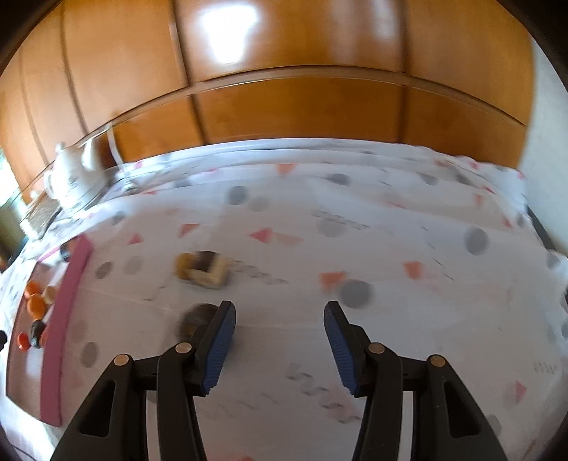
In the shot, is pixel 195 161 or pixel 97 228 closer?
pixel 97 228

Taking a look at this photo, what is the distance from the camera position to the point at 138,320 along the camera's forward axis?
0.175 m

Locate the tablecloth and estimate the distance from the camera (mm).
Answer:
[390,249], 209 mm

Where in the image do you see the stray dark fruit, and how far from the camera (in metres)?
(197, 317), 0.151 metres

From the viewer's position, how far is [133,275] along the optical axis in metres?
0.215

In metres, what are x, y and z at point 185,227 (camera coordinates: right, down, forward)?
(-0.123, -0.026, 0.266)

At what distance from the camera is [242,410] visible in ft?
0.398

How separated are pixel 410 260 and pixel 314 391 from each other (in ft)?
0.510

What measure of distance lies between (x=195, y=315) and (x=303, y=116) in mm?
356

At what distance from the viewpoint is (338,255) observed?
0.211 metres

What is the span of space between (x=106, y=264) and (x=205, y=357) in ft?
0.865

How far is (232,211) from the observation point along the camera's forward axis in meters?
0.276

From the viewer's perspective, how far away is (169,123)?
362 mm

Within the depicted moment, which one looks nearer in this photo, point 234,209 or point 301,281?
point 301,281

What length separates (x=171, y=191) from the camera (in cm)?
30.0

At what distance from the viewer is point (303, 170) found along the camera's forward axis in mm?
274

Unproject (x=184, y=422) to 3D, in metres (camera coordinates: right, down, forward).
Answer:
(-0.026, 0.047, 0.041)

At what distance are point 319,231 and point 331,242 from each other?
0.021m

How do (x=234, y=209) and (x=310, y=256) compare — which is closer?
(x=310, y=256)
